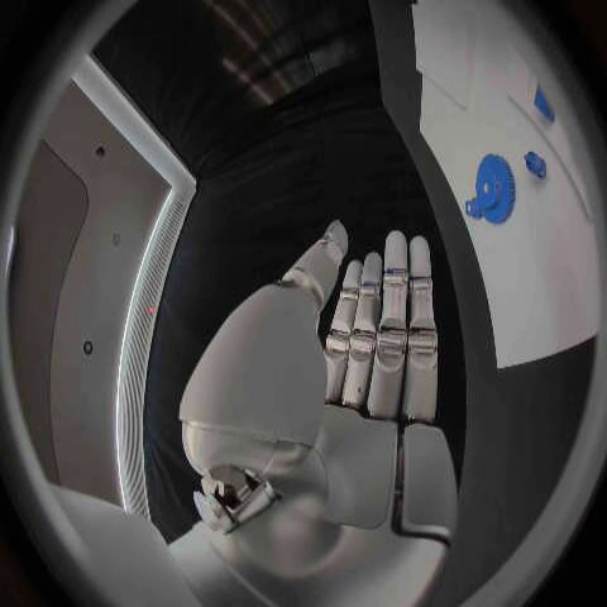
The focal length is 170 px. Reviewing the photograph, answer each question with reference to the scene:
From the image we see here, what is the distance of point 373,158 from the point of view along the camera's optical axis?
2.530ft

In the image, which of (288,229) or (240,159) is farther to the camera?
(240,159)

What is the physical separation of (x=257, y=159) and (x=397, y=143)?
1.042 meters

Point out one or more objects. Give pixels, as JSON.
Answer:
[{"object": "gear", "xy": [493, 190]}, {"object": "board", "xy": [531, 291]}]

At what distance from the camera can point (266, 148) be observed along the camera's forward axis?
117.0 cm

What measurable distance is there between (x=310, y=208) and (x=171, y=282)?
49.40 inches

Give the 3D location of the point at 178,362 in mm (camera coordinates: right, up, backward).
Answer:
(-839, -316, -927)

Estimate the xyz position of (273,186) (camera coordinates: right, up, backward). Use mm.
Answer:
(-200, 605, -991)

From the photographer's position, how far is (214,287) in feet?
3.125

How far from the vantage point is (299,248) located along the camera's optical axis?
796 millimetres

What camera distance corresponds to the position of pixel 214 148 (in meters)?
1.288

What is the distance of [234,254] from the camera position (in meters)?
0.954

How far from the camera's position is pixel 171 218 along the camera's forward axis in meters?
1.277

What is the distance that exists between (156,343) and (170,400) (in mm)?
460

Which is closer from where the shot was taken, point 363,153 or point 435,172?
point 435,172

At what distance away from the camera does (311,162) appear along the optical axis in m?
0.927

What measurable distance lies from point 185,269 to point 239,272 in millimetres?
637
